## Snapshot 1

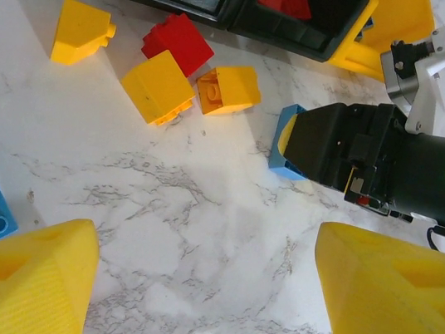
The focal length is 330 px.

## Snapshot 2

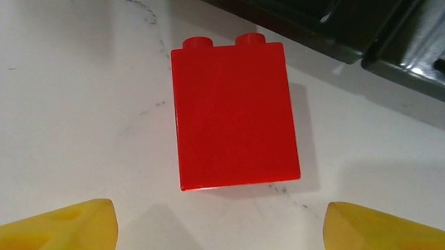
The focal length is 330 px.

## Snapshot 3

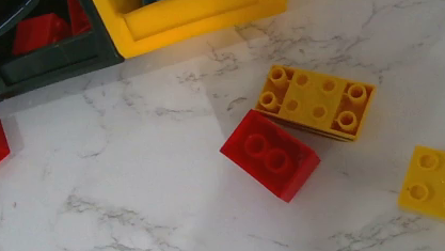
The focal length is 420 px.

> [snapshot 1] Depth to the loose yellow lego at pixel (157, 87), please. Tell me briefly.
Somewhere near 8.7 inches.
